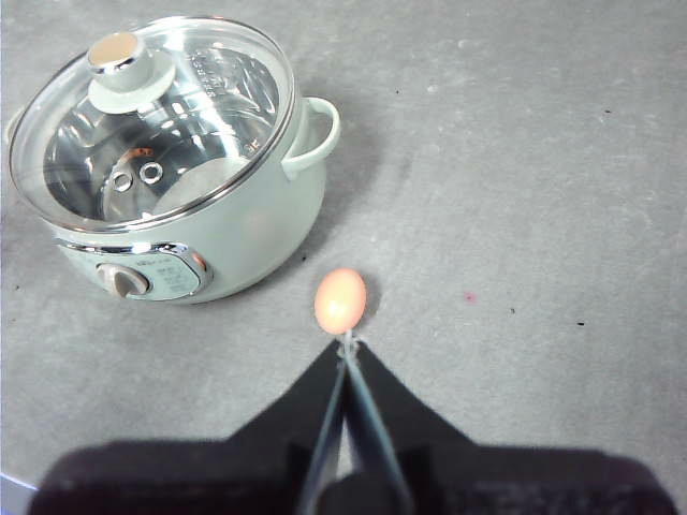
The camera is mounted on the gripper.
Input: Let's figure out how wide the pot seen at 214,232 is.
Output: Close to 234 millimeters.
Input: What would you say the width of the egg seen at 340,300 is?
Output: Approximately 44 millimeters.
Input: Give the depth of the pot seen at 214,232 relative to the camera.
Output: Maybe 359 millimeters.
